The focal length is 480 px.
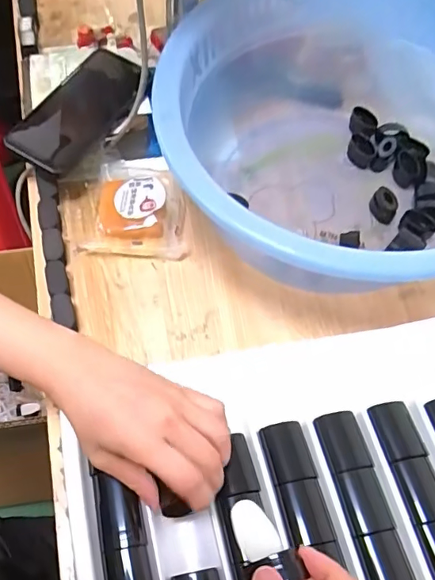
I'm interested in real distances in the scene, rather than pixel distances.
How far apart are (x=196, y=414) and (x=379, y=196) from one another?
341 mm

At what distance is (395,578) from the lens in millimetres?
299

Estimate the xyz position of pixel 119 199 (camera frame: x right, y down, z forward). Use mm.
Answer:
(-97, -77, 486)

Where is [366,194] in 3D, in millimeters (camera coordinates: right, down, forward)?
(153, -87, 575)

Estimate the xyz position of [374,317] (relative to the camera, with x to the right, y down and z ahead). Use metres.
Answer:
(0.147, 0.035, 0.485)

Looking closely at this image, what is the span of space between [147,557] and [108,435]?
4.11 inches

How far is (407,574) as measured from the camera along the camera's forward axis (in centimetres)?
30.2

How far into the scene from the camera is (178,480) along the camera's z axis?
26.0 centimetres

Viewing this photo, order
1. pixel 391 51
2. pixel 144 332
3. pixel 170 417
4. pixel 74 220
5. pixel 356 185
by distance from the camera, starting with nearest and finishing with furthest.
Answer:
pixel 170 417 < pixel 144 332 < pixel 74 220 < pixel 356 185 < pixel 391 51

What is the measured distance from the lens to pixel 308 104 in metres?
0.673

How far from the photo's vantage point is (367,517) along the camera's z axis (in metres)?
0.323

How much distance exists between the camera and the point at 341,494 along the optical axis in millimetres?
334

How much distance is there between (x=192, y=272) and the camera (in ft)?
1.606

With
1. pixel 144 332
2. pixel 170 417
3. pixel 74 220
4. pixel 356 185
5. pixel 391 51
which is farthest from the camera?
pixel 391 51

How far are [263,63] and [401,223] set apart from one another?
0.234 metres

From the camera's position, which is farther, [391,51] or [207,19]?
[391,51]

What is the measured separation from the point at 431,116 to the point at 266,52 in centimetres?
19.0

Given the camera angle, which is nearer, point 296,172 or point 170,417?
point 170,417

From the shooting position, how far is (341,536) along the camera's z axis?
12.41 inches

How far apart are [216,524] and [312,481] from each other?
79 millimetres

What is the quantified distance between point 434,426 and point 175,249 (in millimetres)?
279

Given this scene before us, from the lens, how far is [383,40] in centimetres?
63.6

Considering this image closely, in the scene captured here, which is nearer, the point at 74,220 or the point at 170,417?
the point at 170,417
